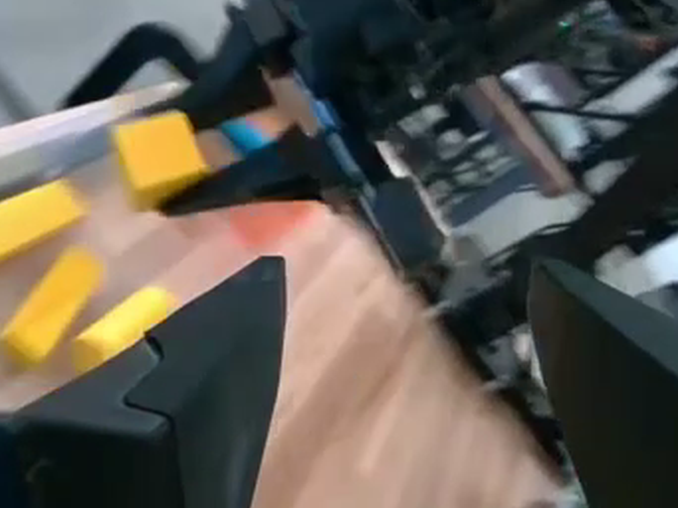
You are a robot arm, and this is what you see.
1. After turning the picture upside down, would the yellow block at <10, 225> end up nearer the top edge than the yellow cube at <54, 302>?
no
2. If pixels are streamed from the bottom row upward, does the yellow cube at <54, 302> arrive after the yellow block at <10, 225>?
no
